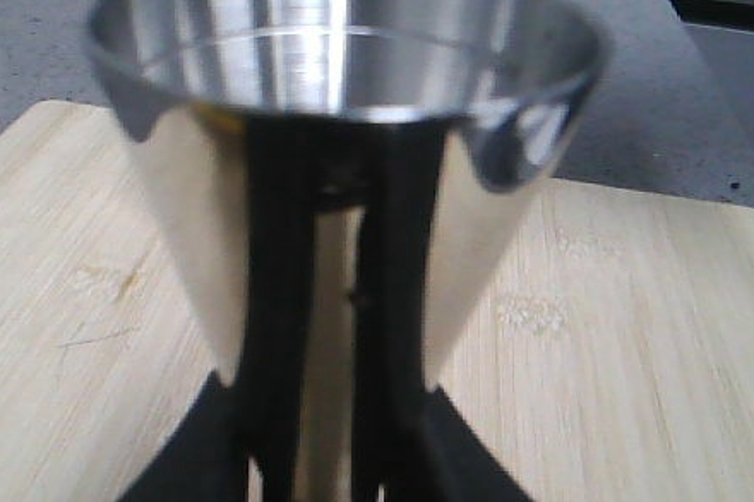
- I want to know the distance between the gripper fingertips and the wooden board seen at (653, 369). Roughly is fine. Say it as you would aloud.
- fifteen centimetres
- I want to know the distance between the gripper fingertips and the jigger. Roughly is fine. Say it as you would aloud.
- seven centimetres
